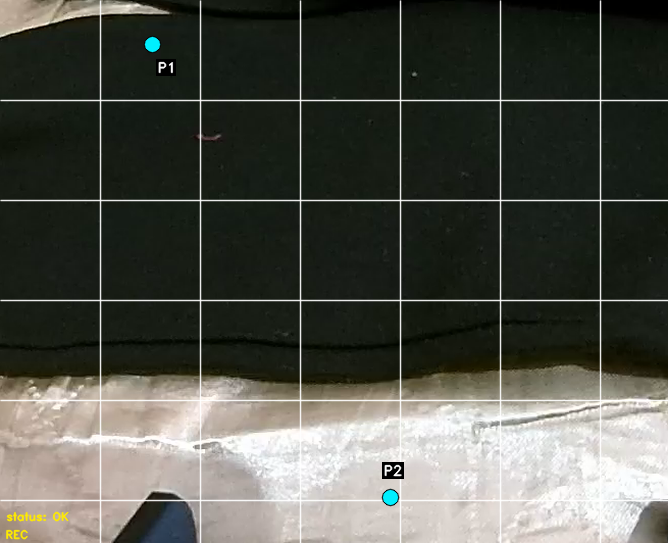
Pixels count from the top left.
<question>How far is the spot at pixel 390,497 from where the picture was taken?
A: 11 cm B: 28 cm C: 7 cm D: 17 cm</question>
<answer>A</answer>
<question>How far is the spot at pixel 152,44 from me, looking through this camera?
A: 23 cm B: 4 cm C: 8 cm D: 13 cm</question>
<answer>A</answer>
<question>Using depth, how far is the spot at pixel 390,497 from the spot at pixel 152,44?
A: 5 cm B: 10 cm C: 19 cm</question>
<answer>C</answer>
